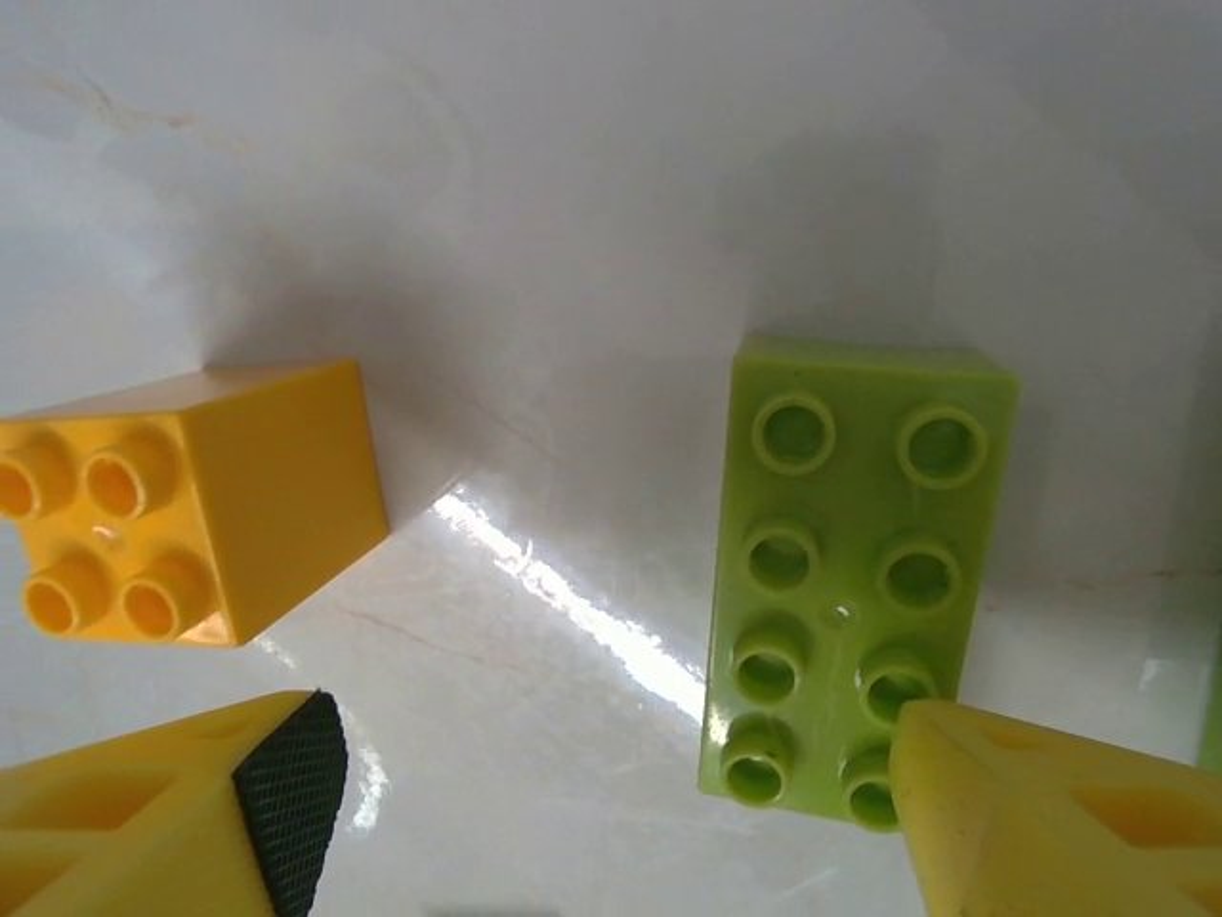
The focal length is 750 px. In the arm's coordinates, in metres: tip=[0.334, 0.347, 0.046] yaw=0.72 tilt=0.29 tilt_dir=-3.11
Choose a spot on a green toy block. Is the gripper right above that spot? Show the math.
Green toy block: pixel (863, 449)
Spot straight below the gripper: (658, 616)
Gap right in the picture ≈ 0.027 m
Gap up in the picture ≈ 0.036 m
Picture right, in the arm's axes = (cos(yaw), sin(yaw)) = (cos(0.72), sin(0.72)) = (0.752, 0.659)
Picture up, in the arm's axes = (-sin(yaw), cos(yaw)) = (-0.659, 0.752)
Move = gap right × picture right + gap up × picture up = 0.027 × (0.752, 0.659) + 0.036 × (-0.659, 0.752) = (-0.003, 0.045) m
Target = tip + move = (0.334, 0.347) + (-0.003, 0.045) = (0.331, 0.392) m
Distance to move = √((-0.003)² + 0.045²) = 0.045 m
Lined up (within 0.02 m)? 0.045 ≥ 0.02, so no
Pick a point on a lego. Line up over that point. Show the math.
Lego: pixel (180, 507)
Spot straight below the gripper: (658, 616)
Gap right in the picture ≈ -0.053 m
Gap up in the picture ≈ 0.028 m
Picture right, in the arm's axes = (cos(yaw), sin(yaw)) = (cos(0.72), sin(0.72)) = (0.752, 0.659)
Picture up, in the arm's axes = (-sin(yaw), cos(yaw)) = (-0.659, 0.752)
Move = gap right × picture right + gap up × picture up = -0.053 × (0.752, 0.659) + 0.028 × (-0.659, 0.752) = (-0.058, -0.014) m
Target = tip + move = (0.334, 0.347) + (-0.058, -0.014) = (0.276, 0.333) m
Distance to move = √((-0.058)² + (-0.014)²) = 0.060 m
Already lined up (within 0.02 m)? 0.060 ≥ 0.02, so no
